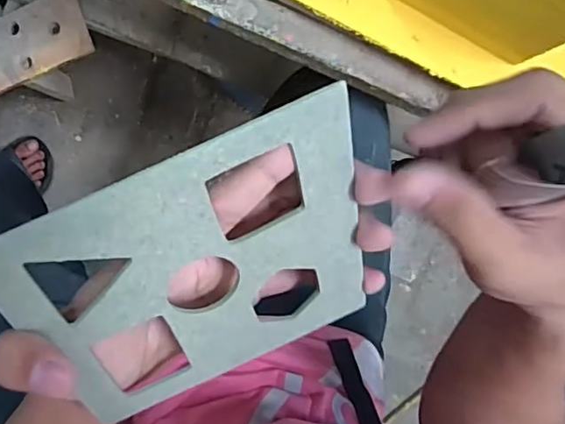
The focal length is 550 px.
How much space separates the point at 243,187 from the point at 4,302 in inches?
3.59

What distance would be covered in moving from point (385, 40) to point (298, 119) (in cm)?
35.8

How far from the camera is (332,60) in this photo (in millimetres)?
527

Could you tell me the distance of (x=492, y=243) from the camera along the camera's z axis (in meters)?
0.221

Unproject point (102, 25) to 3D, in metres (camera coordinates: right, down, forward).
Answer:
(-0.255, -0.257, 0.753)

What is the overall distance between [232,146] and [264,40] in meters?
0.376

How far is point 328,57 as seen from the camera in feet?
1.730

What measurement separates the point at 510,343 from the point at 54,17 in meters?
0.694

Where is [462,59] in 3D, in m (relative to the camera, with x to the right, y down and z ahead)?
(0.149, -0.130, 0.529)

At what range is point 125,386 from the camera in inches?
9.20

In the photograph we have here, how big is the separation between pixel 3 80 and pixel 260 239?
27.14 inches

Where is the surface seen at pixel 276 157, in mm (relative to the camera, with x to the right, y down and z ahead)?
(-4, -18, 190)

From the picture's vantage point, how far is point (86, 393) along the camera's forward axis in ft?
0.709

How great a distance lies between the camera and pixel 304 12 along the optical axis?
51.6cm

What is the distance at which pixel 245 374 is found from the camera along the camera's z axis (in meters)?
0.473

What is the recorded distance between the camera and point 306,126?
0.187m

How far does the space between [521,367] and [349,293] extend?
0.116 meters

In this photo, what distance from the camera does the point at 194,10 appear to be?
51.3 centimetres
